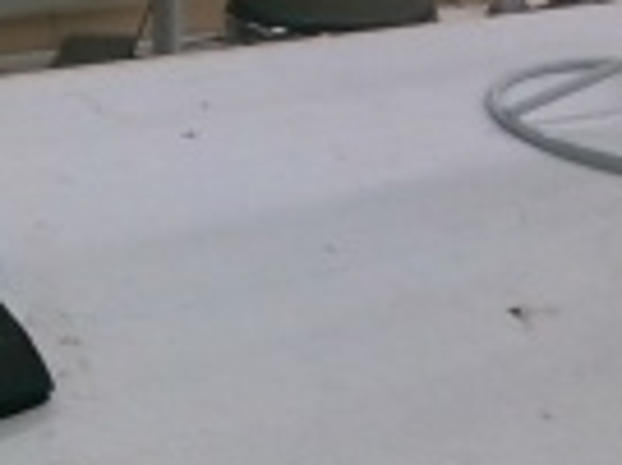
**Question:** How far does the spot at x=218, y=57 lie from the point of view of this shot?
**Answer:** 0.46 m.

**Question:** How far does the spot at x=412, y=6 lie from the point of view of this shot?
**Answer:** 1.45 m.

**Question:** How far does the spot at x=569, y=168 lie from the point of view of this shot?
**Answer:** 0.35 m.

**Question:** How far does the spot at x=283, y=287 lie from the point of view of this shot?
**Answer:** 0.27 m.

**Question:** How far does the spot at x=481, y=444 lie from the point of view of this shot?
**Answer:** 0.22 m.

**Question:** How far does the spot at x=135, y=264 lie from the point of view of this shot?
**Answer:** 0.28 m.

